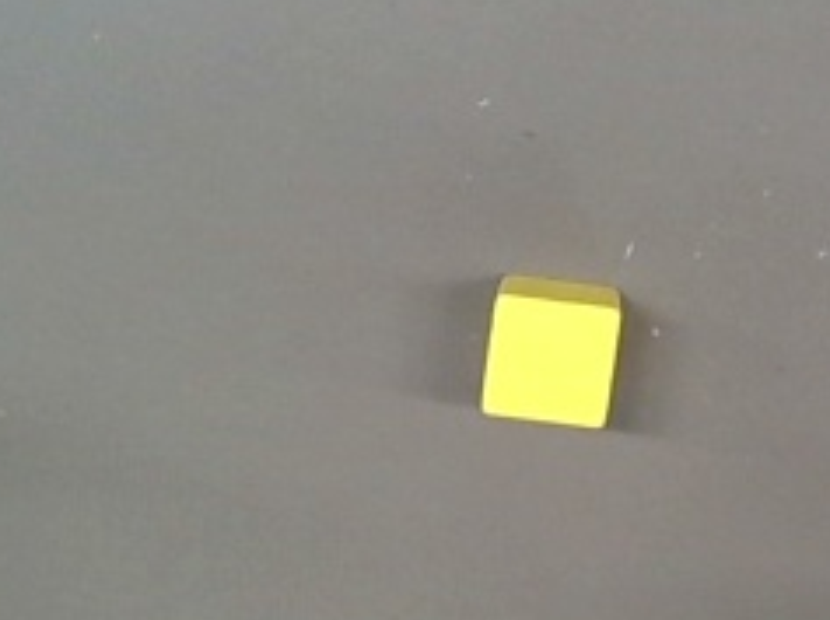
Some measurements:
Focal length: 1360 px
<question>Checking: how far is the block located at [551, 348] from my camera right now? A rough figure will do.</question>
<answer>about 53 cm</answer>
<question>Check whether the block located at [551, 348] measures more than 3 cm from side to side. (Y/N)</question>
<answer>Y</answer>
